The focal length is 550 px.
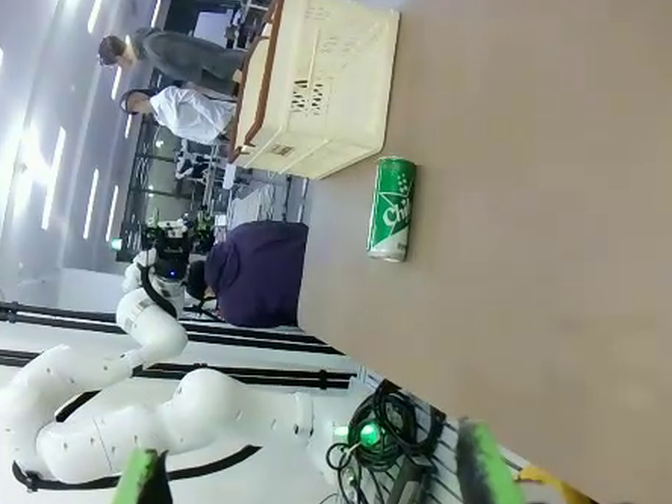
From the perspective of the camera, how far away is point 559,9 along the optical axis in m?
0.46

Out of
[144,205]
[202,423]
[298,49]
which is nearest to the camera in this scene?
[298,49]

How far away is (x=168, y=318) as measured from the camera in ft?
3.78

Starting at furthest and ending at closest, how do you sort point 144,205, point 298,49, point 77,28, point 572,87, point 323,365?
1. point 144,205
2. point 77,28
3. point 323,365
4. point 298,49
5. point 572,87

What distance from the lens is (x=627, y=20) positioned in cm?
37.3

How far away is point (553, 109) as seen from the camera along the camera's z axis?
462 mm

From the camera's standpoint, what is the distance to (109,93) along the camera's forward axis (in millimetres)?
4560

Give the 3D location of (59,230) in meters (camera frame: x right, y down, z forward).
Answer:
(-2.193, -0.201, 3.979)

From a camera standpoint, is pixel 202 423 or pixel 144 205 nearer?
pixel 202 423

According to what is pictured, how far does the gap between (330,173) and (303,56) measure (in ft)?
1.08

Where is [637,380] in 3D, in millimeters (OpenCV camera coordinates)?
(205, 83, 324)

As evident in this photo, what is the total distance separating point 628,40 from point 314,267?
842 millimetres

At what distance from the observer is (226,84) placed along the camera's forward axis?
2.69 m

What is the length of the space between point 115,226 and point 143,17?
2.09 meters

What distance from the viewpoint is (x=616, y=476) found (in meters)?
0.32

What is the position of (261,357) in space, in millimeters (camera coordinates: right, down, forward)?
(-251, 354, 1798)

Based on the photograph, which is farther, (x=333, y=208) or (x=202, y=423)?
(x=333, y=208)

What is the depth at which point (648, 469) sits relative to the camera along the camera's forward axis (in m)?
0.30

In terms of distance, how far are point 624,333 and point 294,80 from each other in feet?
2.00

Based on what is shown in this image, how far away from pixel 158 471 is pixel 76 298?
4.51 meters

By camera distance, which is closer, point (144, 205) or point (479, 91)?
point (479, 91)

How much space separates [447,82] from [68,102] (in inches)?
153.79

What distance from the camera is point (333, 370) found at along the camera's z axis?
1.83 m
